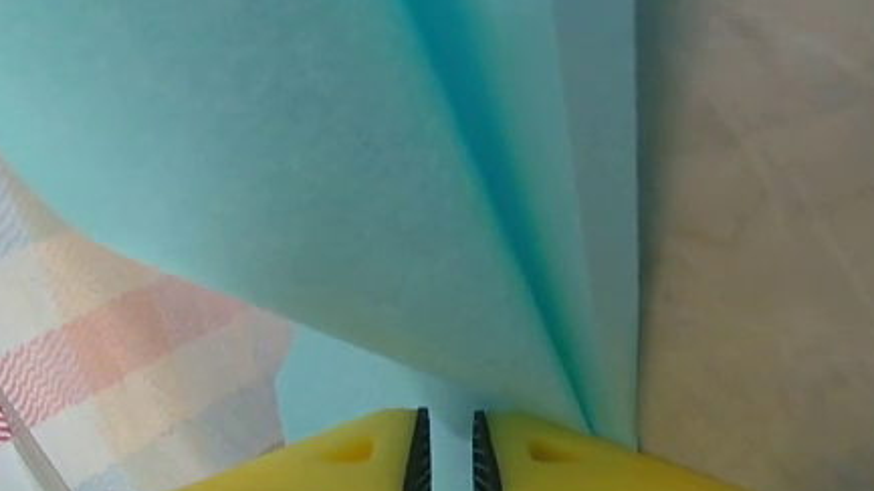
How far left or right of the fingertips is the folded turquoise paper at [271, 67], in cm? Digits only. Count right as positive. -1.5
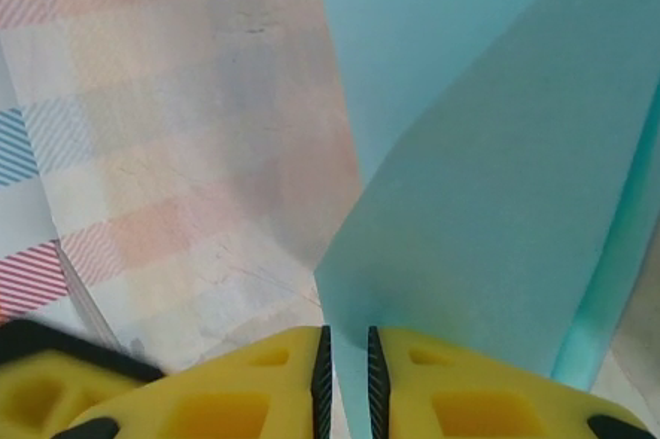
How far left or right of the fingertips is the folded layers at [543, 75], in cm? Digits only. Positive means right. 2.8
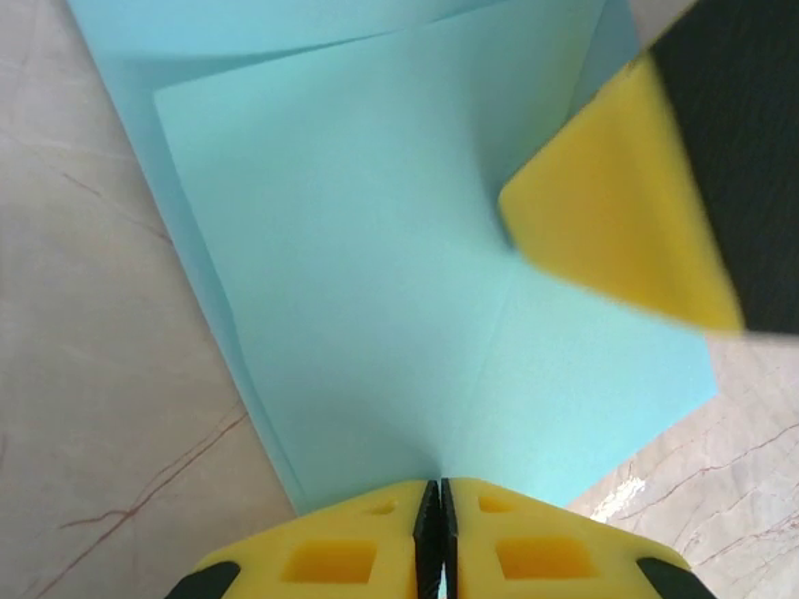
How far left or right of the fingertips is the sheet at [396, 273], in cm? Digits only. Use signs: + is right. -0.6
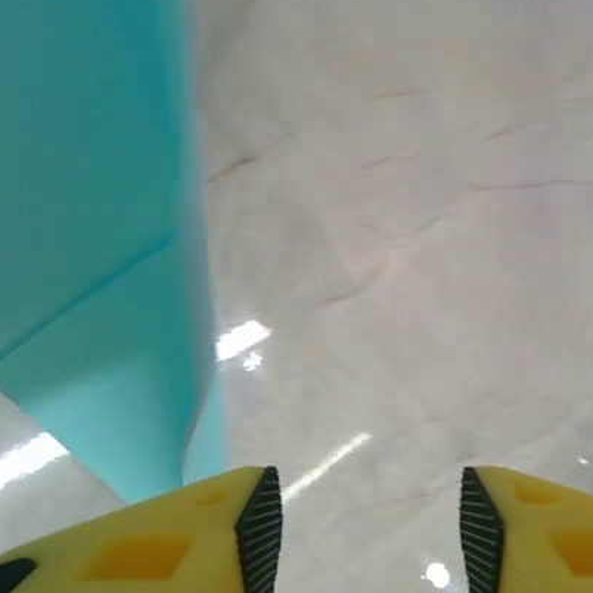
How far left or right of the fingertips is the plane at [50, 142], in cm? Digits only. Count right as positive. -5.7
